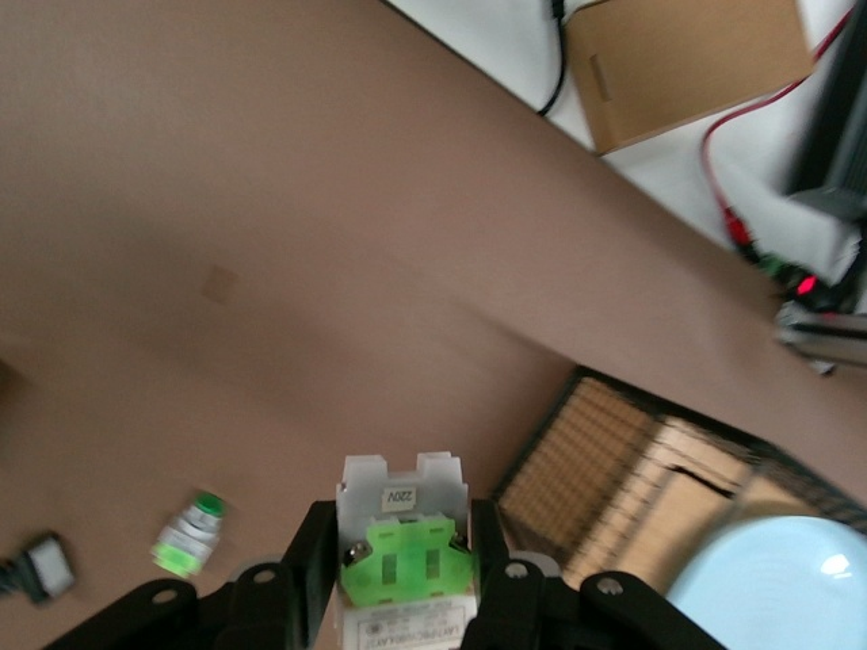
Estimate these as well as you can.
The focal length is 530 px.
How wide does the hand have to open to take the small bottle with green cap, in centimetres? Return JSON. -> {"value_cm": 4.3}
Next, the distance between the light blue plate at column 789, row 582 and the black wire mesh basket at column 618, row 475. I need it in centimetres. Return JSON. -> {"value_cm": 14.6}
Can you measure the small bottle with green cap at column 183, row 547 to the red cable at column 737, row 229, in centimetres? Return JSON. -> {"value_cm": 58.8}
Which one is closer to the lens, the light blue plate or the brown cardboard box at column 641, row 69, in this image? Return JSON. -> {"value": "light blue plate"}
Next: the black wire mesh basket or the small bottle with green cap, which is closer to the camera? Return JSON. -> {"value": "black wire mesh basket"}
